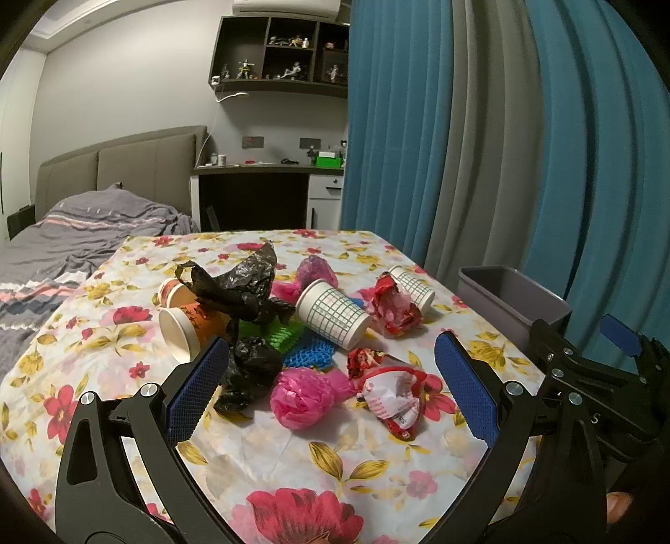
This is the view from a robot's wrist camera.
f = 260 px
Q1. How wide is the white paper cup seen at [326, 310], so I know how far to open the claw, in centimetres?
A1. ~5.6 cm

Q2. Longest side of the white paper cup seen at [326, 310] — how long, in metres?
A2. ~0.089 m

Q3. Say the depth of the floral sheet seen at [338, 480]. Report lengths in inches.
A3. ~6.1 in

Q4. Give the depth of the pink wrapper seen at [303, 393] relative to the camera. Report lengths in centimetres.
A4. ~20.2 cm

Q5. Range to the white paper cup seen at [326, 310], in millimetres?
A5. ~296 mm

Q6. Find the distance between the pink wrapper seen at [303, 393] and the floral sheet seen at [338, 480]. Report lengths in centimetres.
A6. ~8.6 cm

